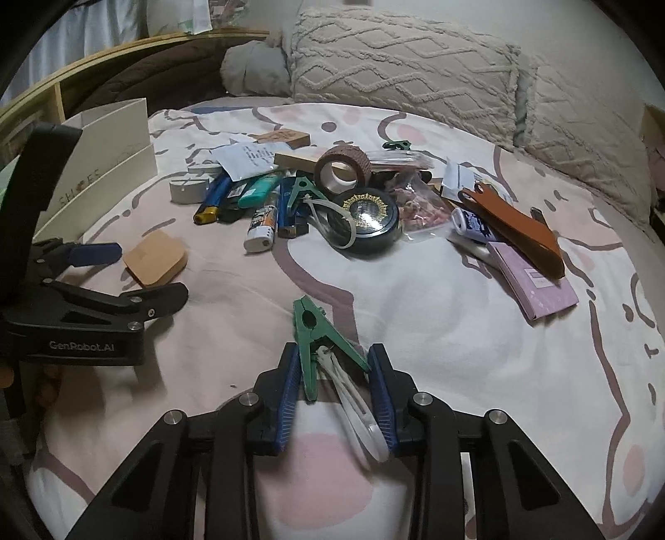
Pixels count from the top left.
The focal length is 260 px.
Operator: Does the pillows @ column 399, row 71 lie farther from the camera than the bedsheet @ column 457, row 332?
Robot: Yes.
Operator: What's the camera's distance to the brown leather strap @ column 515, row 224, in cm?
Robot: 15.8
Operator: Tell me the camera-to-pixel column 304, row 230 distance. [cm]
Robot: 18.1
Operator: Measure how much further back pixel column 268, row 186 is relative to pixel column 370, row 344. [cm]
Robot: 8.0
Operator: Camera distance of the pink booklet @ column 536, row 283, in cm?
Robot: 14.5
